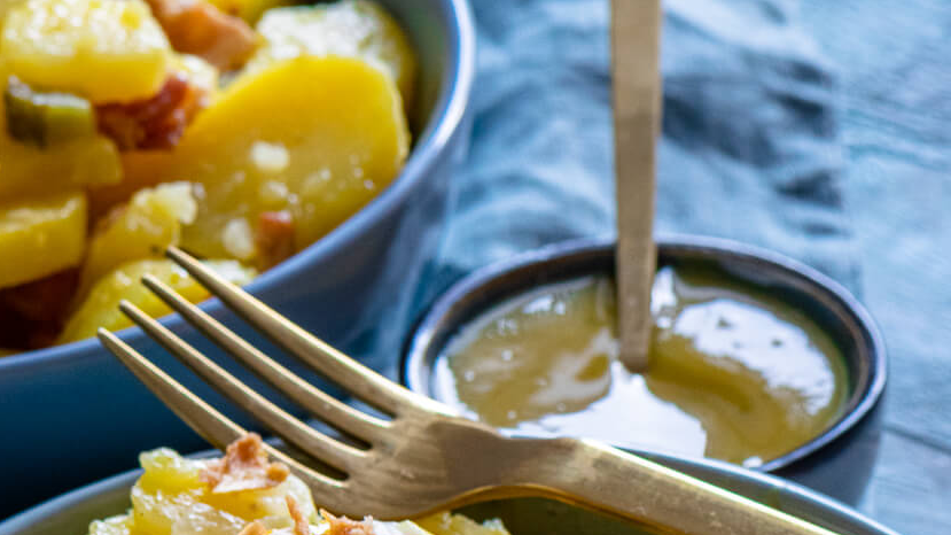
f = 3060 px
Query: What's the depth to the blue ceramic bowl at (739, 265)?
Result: 57.5 centimeters
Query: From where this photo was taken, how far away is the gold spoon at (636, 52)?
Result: 58.9 centimeters
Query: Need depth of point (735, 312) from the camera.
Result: 57.0 centimeters
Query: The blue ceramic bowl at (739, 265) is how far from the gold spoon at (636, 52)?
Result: 4.8 centimeters
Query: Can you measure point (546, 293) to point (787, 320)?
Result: 4.6 centimeters
